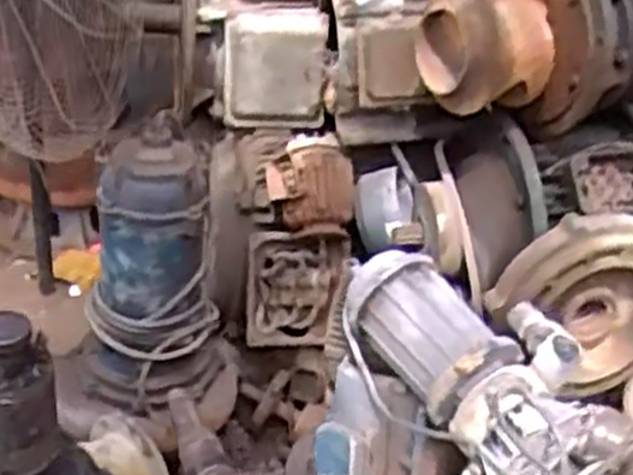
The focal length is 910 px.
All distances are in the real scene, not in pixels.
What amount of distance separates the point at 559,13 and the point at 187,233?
717 millimetres

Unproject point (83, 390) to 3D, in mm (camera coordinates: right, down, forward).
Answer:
(-458, 300, 1787)

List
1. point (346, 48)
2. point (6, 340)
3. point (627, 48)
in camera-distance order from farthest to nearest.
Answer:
1. point (346, 48)
2. point (627, 48)
3. point (6, 340)

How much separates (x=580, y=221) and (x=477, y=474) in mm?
433

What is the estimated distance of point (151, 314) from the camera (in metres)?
1.669

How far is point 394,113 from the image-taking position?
69.46 inches

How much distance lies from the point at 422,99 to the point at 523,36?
265 mm

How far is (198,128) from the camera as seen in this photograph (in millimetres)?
2218

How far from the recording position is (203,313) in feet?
5.580

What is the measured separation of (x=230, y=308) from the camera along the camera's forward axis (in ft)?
6.641

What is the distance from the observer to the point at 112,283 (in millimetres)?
1664

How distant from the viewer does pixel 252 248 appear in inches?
74.71

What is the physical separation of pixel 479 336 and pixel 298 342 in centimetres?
66.7

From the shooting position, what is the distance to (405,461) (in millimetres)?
1520

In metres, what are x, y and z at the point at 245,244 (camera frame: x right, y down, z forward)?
(-0.153, 0.015, 1.962)

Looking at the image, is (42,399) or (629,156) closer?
(42,399)

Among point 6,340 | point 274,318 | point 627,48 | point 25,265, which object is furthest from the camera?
point 25,265

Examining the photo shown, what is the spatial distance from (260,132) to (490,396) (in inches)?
34.68

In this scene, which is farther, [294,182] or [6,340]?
[294,182]

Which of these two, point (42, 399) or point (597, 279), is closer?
point (42, 399)

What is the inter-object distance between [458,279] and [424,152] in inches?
10.42

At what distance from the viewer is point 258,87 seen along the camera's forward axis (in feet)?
6.714

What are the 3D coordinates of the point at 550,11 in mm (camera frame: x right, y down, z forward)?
(376, -363, 1463)
